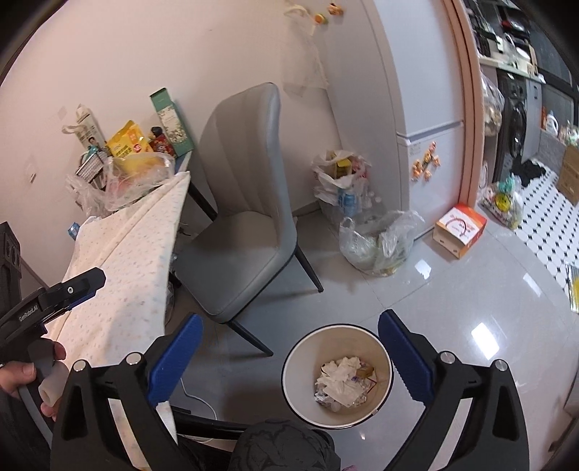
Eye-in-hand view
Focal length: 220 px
Input: How far away does the bin at pixel (337, 374) sit from the point where this was shot?
A: 3.560 m
B: 1.938 m
C: 0.574 m
D: 1.055 m
Output: C: 0.574 m
Input: Depth estimate for the spot at pixel (418, 179), please.
A: 1.118 m
B: 0.778 m
Output: B: 0.778 m
Input: Given the spot at pixel (171, 116) and the spot at pixel (285, 438), return the one farther from the camera.
A: the spot at pixel (171, 116)
B: the spot at pixel (285, 438)
Output: A: the spot at pixel (171, 116)
Input: Give me the depth of the spot at pixel (280, 217).
A: 1.017 m
B: 0.636 m
Output: B: 0.636 m
